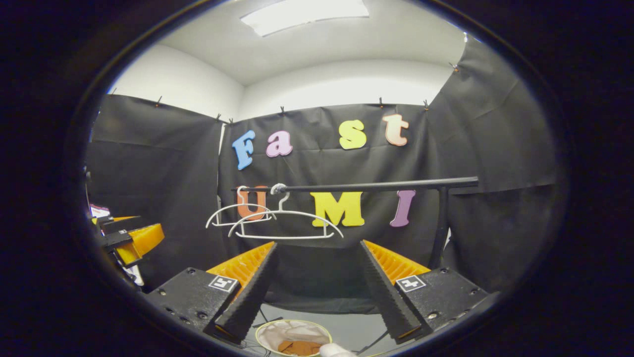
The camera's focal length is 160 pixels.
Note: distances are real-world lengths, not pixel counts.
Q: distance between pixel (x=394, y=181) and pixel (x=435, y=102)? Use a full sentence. A string stretched from pixel (x=394, y=181) to pixel (x=435, y=102) would measure 0.775 m.
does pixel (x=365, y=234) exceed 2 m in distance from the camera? no
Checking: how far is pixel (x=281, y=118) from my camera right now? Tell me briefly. Along the camera's viewing axis, pixel (x=281, y=118) is 1.263 m out.
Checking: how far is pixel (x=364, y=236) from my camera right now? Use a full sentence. The estimated depth of pixel (x=364, y=236) from the camera is 0.934 m.
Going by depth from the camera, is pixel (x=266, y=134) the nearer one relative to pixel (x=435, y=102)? no
